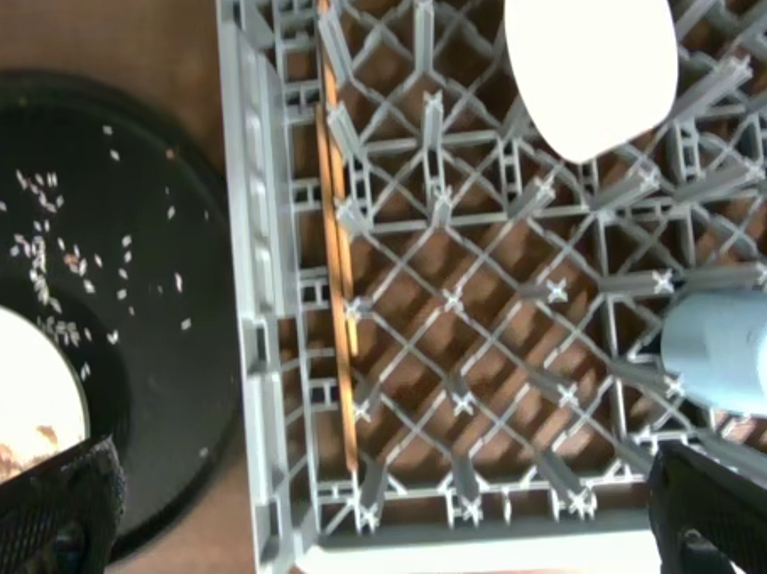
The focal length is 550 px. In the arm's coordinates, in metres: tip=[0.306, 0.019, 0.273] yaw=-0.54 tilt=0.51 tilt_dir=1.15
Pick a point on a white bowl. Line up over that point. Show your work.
White bowl: at (22, 380)
Where the gripper would land: (406, 354)
Offset right in the image ≈ -0.271 m
Offset up in the image ≈ -0.023 m
Image right, in the arm's axes = (cos(yaw), sin(yaw)) = (cos(-0.54), sin(-0.54)) = (0.858, -0.514)
Image up, in the arm's axes = (-sin(yaw), cos(yaw)) = (0.514, 0.858)
Move = offset right × image right + offset up × image up = -0.271 × (0.858, -0.514) + (-0.023) × (0.514, 0.858) = (-0.244, 0.120) m
Goal = tip + move = (0.306, 0.019) + (-0.244, 0.120) = (0.062, 0.139) m
Distance to move = √((-0.244)² + 0.120²) = 0.272 m
Already lined up (within 0.02 m)? 0.272 ≥ 0.02, so no
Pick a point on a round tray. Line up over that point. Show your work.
Round tray: at (0, 127)
Where the gripper would land: (406, 354)
Offset right in the image ≈ -0.302 m
Offset up in the image ≈ 0.164 m
Image right, in the arm's axes = (cos(yaw), sin(yaw)) = (cos(-0.54), sin(-0.54)) = (0.858, -0.514)
Image up, in the arm's axes = (-sin(yaw), cos(yaw)) = (0.514, 0.858)
Move = offset right × image right + offset up × image up = -0.302 × (0.858, -0.514) + 0.164 × (0.514, 0.858) = (-0.175, 0.296) m
Goal = tip + move = (0.306, 0.019) + (-0.175, 0.296) = (0.131, 0.315) m
Distance to move = √((-0.175)² + 0.296²) = 0.344 m
Already lined up (within 0.02 m)? 0.344 ≥ 0.02, so no
